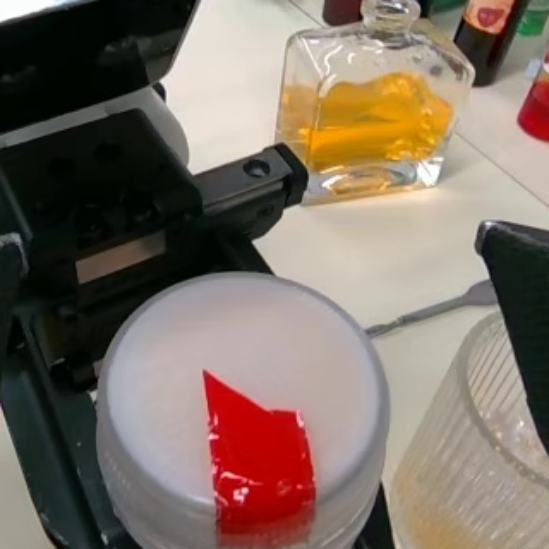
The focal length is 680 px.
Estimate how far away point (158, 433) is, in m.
0.083
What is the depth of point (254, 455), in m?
0.083
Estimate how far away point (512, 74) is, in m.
0.494
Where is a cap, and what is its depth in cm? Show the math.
Location: (253, 345)
Edge pixels: (98, 434), (386, 434)
Span in pixels = 386 - 98 = 288 px
Physical span ≈ 3.7 cm
Distance = focal length · physical span / span in pixels = 680 · 3.7 / 288 = 8.7 cm
